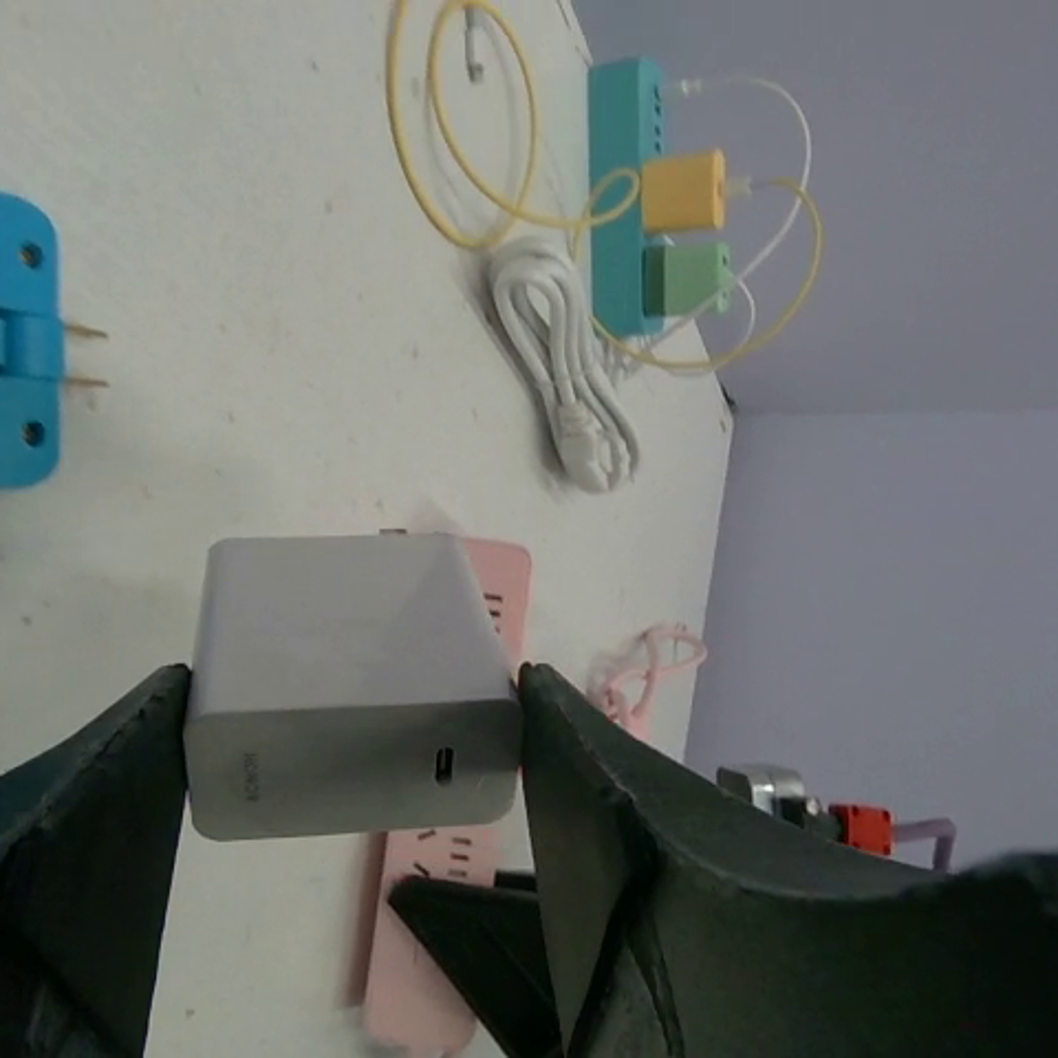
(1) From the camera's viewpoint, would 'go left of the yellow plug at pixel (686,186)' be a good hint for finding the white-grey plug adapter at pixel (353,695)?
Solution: Yes
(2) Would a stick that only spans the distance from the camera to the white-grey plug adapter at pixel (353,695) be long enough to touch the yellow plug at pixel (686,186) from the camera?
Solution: No
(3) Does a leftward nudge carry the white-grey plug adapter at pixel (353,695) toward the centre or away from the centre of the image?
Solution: Away from the centre
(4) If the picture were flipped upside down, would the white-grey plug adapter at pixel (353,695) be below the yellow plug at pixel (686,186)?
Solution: No
